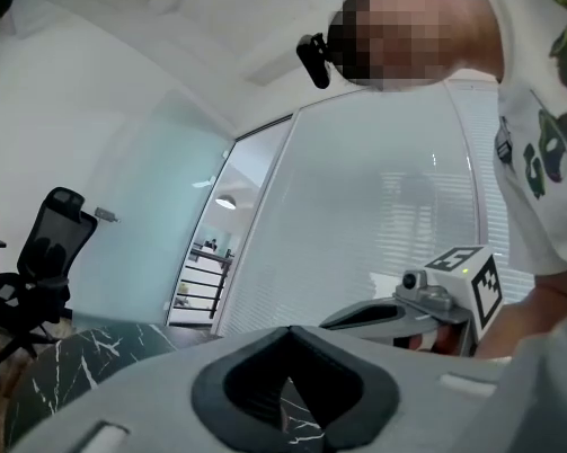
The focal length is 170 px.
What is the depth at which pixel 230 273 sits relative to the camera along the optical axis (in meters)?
1.003

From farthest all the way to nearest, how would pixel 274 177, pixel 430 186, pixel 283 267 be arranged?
pixel 274 177, pixel 283 267, pixel 430 186

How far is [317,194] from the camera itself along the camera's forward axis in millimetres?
872

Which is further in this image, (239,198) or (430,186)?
(239,198)

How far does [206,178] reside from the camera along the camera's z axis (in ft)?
5.867

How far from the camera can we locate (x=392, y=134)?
740 millimetres

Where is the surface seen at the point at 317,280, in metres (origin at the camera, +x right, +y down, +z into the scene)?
(0.143, 0.226, 0.685)

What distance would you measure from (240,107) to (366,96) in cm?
168.0

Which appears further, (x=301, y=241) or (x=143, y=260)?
(x=143, y=260)

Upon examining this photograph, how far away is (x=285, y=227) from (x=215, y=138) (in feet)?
5.176

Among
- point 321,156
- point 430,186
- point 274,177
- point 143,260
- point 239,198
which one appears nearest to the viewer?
point 430,186

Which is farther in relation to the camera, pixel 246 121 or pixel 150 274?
pixel 246 121

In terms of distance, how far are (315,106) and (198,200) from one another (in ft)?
4.686

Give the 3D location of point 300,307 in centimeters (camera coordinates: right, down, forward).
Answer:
(7.2, 34.7, 67.7)

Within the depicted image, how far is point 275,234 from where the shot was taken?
92.9 cm

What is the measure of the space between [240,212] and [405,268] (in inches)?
104.15

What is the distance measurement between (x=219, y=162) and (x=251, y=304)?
165.8 centimetres

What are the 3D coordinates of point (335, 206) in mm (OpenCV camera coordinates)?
(242, -95, 778)

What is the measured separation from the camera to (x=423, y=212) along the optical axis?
0.536 m

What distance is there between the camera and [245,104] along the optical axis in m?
2.048

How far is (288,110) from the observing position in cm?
143.7

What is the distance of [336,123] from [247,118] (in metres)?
1.506

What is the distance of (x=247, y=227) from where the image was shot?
108.5 cm
